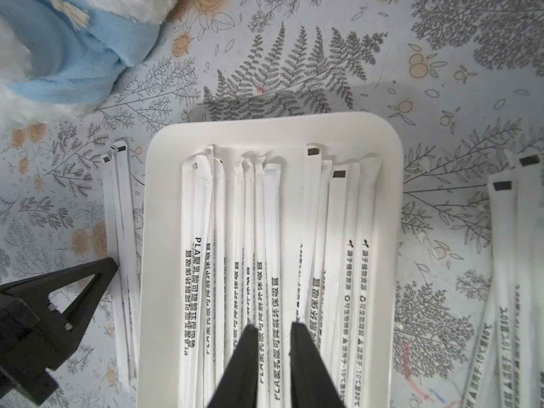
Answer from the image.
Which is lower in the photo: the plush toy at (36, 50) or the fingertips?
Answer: In the photo, the fingertips appear lower than the plush toy at (36, 50).
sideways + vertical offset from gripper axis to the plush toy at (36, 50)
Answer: It's 0.161 m left and 0.100 m up.
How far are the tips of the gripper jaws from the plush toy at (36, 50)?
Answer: My estimate: 0.225 m.
